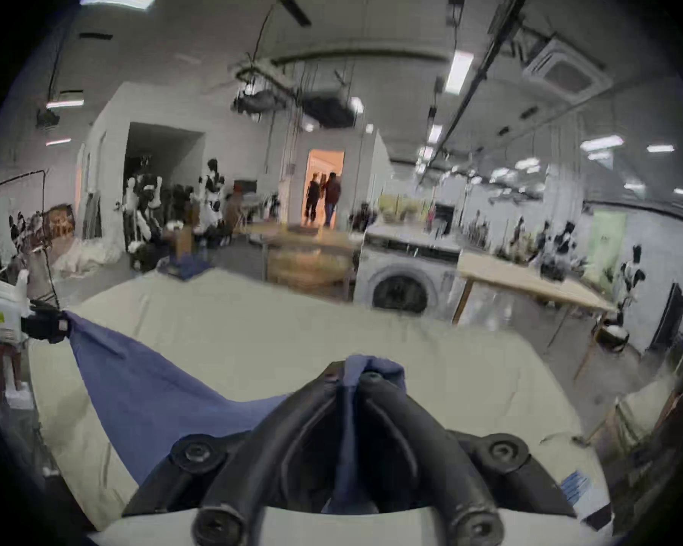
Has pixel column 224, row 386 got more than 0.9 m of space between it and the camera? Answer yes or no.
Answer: No.
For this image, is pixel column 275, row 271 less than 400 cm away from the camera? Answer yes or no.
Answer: Yes.
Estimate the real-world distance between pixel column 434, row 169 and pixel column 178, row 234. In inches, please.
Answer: 292.0 in.
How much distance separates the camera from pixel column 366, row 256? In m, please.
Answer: 1.250 m.
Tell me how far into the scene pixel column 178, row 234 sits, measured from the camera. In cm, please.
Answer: 247.6 cm.
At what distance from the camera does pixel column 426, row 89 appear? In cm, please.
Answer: 496.5 cm.
